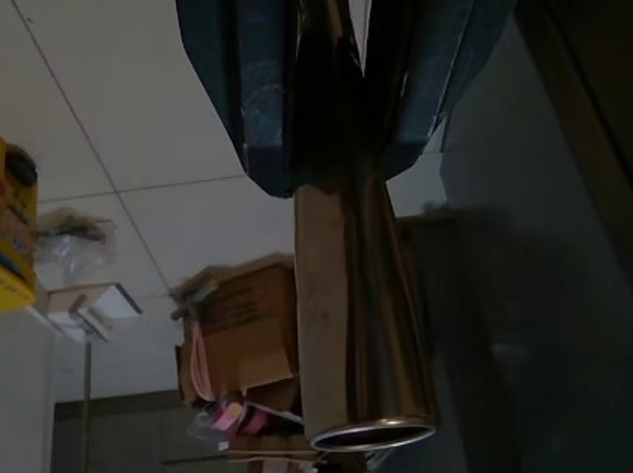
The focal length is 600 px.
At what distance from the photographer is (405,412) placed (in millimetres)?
75

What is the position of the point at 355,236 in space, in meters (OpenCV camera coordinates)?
(0.005, 0.000, 0.080)

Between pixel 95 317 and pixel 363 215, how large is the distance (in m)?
1.834

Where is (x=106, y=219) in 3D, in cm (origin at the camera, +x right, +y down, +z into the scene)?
(-51.0, -4.0, 141.6)

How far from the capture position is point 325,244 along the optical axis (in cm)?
8.1

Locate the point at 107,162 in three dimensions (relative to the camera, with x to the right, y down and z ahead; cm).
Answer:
(-44.0, -15.6, 123.4)

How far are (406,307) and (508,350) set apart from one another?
105.5 centimetres

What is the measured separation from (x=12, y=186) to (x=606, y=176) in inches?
40.00

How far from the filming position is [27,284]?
1.077 metres

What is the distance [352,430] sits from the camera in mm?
77

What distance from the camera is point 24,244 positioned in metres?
1.128

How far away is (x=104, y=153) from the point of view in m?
1.209

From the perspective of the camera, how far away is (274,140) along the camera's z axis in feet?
0.272

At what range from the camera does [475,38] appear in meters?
0.073

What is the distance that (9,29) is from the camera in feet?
2.999
